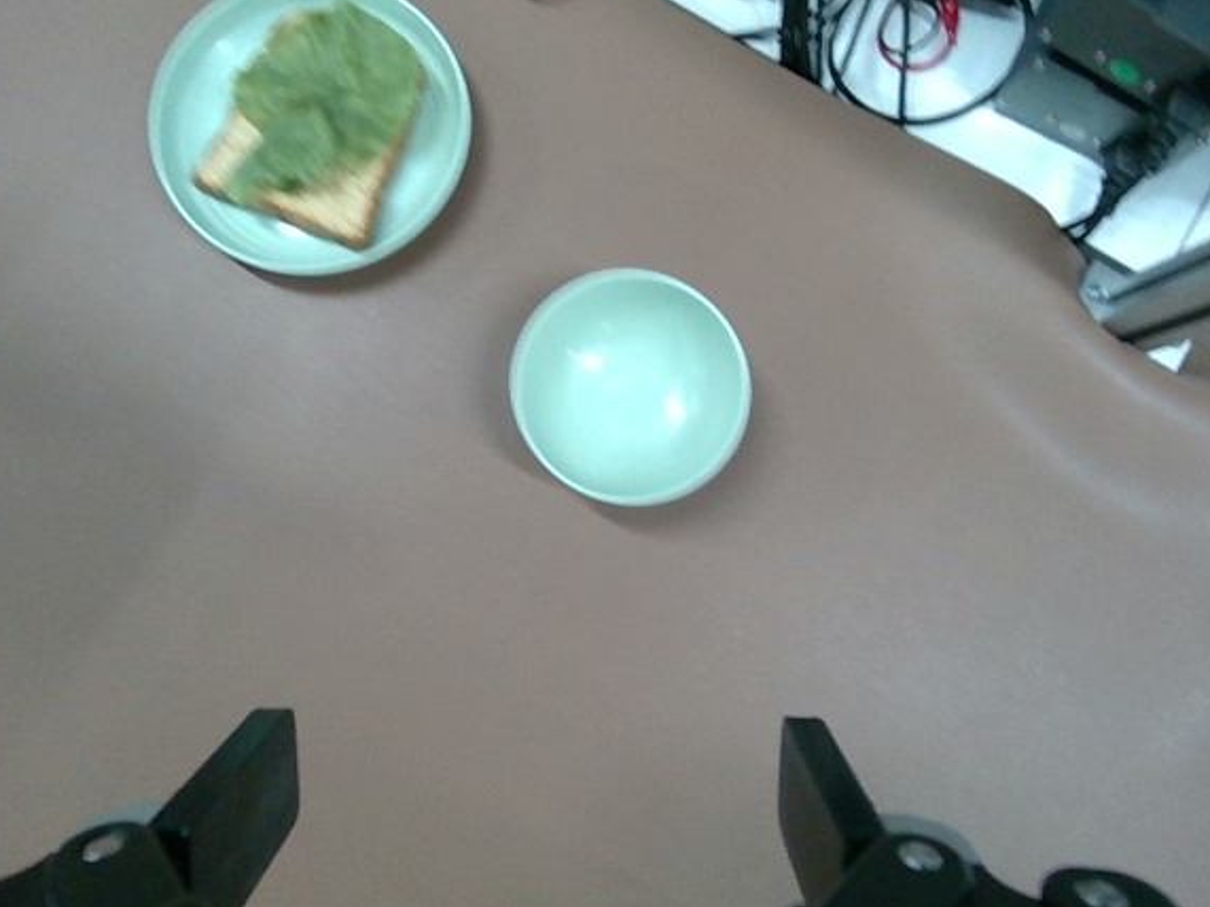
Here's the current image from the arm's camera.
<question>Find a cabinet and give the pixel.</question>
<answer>Not in the image</answer>
<question>Teleop here, how wide is the pale green bowl so I can set the jaws? In metres, please. Digits only.</question>
<answer>0.137</answer>
